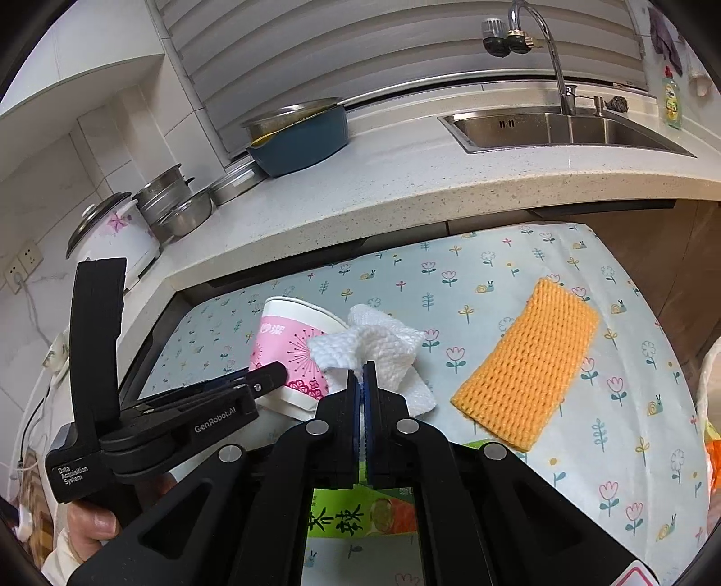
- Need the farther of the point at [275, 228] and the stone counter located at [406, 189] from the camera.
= point at [275, 228]
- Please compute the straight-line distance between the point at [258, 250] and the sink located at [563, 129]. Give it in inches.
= 32.3
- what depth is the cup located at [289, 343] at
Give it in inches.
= 8.0
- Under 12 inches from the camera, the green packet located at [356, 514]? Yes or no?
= Yes.
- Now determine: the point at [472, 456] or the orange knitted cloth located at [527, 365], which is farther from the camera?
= orange knitted cloth located at [527, 365]
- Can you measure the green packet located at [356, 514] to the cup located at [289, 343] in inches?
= 5.1
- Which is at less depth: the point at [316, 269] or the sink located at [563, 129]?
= point at [316, 269]
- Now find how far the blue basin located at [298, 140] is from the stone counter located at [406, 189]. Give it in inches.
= 14.8
